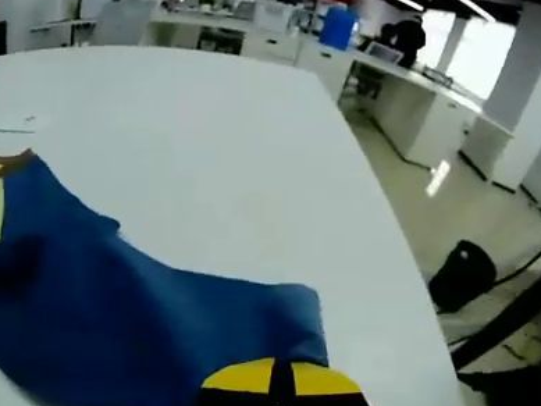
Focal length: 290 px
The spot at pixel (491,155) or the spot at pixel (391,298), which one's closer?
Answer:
the spot at pixel (391,298)
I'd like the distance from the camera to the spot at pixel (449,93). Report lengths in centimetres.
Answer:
236.4 cm
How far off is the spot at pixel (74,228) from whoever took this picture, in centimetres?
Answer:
18.5 cm
